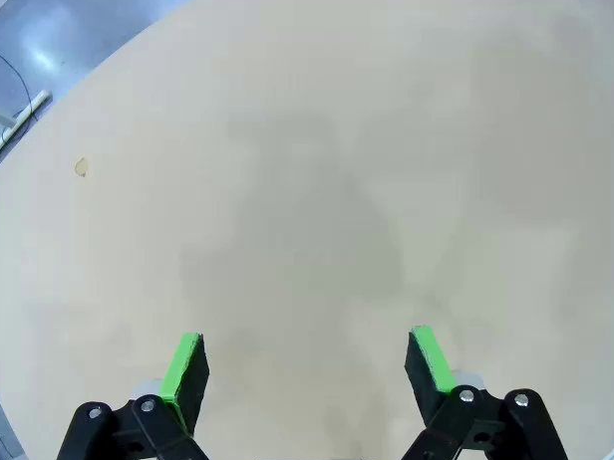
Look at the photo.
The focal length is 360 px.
measured depth of the spot at column 375, row 433 (inches): 9.1
measured depth of the spot at column 302, row 7 (inches): 11.4
measured depth of the spot at column 256, row 166 (inches): 10.6
